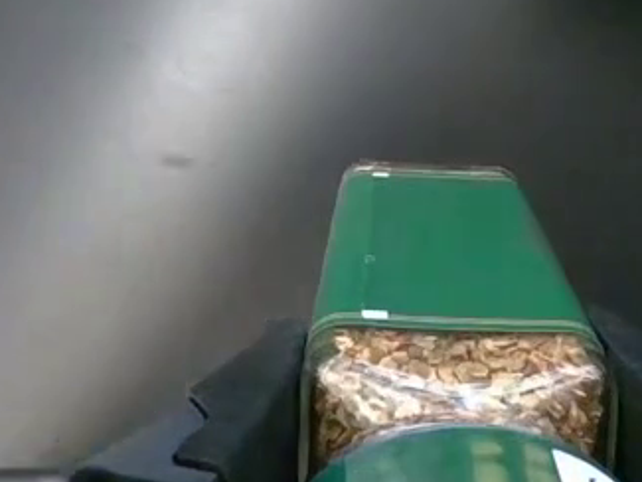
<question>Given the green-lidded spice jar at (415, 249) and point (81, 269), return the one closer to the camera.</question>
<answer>The green-lidded spice jar at (415, 249)</answer>
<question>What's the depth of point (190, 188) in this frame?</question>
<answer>Approx. 25.0 centimetres</answer>
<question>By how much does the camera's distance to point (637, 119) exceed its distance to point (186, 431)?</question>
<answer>Approx. 17.3 centimetres</answer>
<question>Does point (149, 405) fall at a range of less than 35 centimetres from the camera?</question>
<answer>Yes</answer>
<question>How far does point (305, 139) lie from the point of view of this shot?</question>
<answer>Approx. 24.5 centimetres</answer>
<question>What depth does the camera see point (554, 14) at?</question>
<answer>Approx. 23.3 centimetres</answer>
